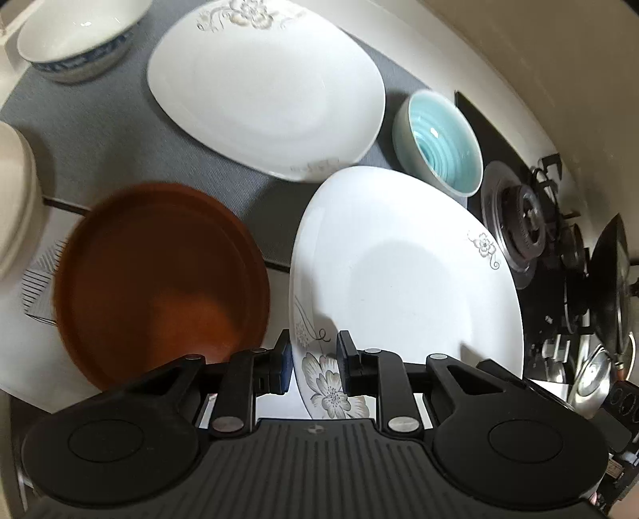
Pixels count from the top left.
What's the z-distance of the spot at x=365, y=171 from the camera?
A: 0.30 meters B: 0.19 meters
B: 0.19 meters
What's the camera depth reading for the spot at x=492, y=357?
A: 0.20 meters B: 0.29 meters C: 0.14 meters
A: 0.20 meters
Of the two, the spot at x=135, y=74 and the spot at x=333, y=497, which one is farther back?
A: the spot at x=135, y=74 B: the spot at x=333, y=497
A: the spot at x=135, y=74
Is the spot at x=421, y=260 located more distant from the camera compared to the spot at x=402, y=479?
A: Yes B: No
A: Yes
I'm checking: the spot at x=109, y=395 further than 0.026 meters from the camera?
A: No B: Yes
B: Yes
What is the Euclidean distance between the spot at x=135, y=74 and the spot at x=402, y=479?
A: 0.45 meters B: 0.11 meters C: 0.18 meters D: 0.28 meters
D: 0.28 meters
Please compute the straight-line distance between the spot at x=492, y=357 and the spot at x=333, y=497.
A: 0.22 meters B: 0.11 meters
A: 0.22 meters
